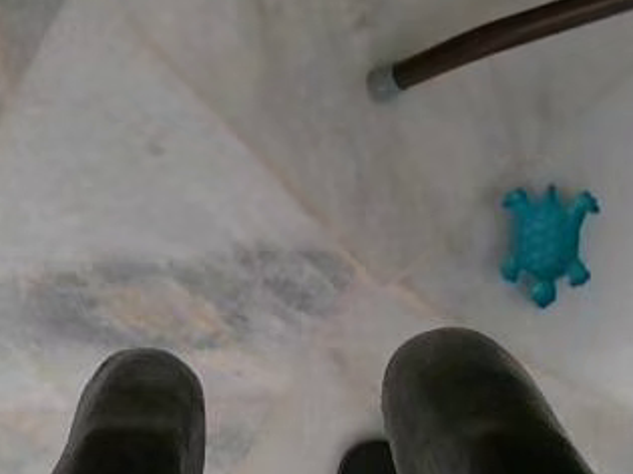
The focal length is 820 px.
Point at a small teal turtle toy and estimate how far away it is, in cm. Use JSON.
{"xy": [545, 240], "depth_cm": 60.4}
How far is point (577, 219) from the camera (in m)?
0.605
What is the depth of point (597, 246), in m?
0.607
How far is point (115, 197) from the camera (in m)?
0.642
